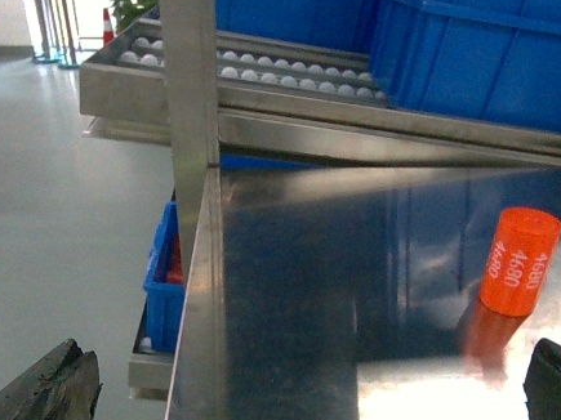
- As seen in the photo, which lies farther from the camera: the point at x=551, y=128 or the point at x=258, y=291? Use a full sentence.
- Of the point at x=551, y=128 and the point at x=258, y=291, the more remote from the camera is the point at x=551, y=128.
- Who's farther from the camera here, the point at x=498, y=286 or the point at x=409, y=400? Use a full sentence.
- Comparing how far the point at x=498, y=286 and the point at x=409, y=400 are from the camera, the farther is the point at x=498, y=286.
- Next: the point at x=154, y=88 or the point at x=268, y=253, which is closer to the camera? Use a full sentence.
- The nearer to the camera, of the point at x=154, y=88 and the point at x=268, y=253, is the point at x=268, y=253.
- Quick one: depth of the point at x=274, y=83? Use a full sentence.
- In this image, the depth of the point at x=274, y=83 is roughly 95.9 cm.
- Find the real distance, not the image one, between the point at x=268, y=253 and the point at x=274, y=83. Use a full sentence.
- The point at x=268, y=253 and the point at x=274, y=83 sit about 49.5 cm from each other.
